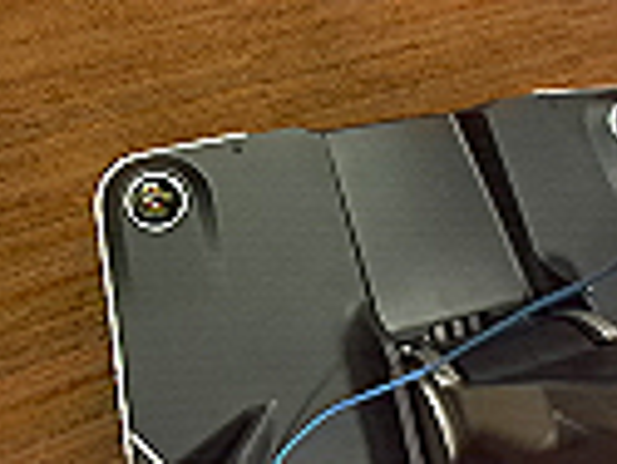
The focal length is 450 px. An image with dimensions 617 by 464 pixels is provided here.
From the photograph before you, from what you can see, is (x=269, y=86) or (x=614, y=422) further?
(x=269, y=86)

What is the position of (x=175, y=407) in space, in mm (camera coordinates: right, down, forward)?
(-112, 148, 386)

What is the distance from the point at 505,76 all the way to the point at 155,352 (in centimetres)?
77.1

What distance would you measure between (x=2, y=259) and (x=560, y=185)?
75.3 cm

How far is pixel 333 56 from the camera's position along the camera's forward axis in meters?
0.80

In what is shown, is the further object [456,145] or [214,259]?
[456,145]

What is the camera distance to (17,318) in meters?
0.66

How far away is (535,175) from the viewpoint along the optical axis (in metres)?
0.49

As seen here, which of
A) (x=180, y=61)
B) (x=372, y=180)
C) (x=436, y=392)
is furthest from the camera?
(x=180, y=61)

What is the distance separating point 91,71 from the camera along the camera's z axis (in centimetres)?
70.3

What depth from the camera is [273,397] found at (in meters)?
0.39

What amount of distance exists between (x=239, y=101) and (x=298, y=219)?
0.40m

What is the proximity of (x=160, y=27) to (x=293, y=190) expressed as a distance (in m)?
0.50

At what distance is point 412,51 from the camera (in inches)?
32.23

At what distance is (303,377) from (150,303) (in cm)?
14.9

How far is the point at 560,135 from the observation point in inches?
19.96

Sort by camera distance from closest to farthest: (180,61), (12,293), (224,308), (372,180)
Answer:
(224,308)
(372,180)
(12,293)
(180,61)

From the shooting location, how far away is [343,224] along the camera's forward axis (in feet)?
1.44

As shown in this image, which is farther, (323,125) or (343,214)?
(323,125)

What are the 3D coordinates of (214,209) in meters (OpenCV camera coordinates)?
(-0.087, -0.021, 0.426)

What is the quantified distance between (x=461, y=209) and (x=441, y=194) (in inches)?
1.10

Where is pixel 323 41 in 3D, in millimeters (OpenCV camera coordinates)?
(27, -336, 791)

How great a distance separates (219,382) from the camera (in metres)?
0.39
